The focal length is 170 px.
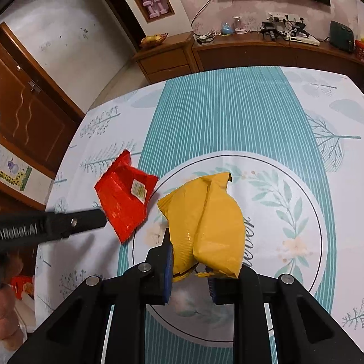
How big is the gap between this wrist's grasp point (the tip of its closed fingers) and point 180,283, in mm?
52

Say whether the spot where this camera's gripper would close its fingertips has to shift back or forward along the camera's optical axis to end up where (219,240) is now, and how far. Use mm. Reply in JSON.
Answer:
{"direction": "back", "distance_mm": 52}

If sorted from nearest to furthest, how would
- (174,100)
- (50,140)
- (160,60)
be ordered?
(174,100), (160,60), (50,140)

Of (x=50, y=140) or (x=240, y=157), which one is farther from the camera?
(x=50, y=140)

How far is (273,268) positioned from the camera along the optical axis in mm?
119

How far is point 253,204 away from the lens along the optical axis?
0.152 meters

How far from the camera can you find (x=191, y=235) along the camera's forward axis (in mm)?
90

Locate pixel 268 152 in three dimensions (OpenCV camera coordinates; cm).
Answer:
(9.3, -3.3, 17.0)

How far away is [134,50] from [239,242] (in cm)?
357.7

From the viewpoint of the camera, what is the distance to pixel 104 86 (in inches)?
82.78

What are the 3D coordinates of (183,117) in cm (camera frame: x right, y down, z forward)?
(0.2, -9.4, 24.0)

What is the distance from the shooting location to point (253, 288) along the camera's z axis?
0.057 meters

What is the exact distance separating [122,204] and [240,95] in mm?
222

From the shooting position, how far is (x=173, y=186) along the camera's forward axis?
7.49 inches

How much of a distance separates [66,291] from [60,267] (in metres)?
0.043

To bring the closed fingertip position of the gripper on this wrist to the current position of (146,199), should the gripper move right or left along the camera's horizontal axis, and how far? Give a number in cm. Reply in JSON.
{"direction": "left", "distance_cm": 4.3}

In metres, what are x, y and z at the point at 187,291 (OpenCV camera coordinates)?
(0.004, 0.099, 0.134)

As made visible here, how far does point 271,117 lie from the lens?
0.189 m

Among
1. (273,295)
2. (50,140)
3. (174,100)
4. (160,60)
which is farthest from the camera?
(50,140)

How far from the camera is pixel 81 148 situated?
315mm

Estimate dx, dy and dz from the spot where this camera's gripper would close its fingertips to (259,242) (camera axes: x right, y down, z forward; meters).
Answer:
(0.063, 0.009, 0.007)

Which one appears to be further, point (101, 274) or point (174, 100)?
point (174, 100)

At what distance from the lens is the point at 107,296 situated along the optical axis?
2.37 inches

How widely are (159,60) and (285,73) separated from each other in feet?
4.281

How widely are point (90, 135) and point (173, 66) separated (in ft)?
4.107

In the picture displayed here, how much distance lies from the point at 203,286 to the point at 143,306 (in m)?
0.090
